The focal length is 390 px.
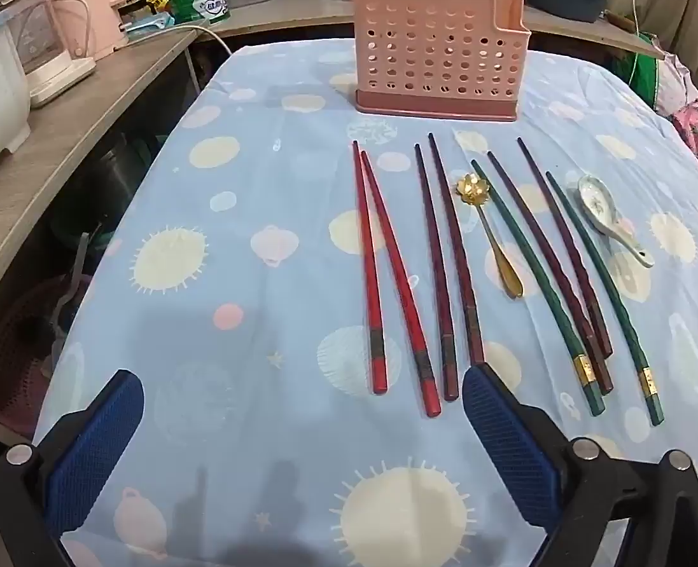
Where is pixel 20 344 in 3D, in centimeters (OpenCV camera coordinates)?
(-55.8, 12.1, 49.5)

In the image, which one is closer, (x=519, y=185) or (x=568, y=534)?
(x=568, y=534)

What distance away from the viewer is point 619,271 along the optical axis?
0.26 meters

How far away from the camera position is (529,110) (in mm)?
399

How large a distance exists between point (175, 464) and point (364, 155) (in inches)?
11.39

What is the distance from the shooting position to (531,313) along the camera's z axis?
239 millimetres

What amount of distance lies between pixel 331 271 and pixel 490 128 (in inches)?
9.70

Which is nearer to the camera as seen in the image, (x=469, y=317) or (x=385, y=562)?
(x=385, y=562)

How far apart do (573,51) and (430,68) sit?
66.3 centimetres

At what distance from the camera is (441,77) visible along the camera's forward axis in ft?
1.16

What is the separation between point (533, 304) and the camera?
0.24 m

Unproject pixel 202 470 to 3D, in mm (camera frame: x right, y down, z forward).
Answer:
(-75, 103, 183)

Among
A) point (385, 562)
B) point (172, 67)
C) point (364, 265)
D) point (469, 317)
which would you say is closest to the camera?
point (385, 562)

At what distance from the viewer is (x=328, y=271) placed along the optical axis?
0.27 meters

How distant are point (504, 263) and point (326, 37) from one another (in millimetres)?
633

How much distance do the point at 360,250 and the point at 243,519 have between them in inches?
7.46

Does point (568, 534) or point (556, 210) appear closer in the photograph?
point (568, 534)

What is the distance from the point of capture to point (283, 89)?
43.1cm

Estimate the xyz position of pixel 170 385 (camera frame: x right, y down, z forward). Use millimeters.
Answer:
(-106, 64, 214)

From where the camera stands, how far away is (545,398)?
20.4 centimetres

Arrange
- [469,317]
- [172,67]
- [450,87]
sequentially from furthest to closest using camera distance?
1. [172,67]
2. [450,87]
3. [469,317]

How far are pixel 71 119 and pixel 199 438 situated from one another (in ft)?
1.42

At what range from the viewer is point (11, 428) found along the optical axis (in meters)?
0.38
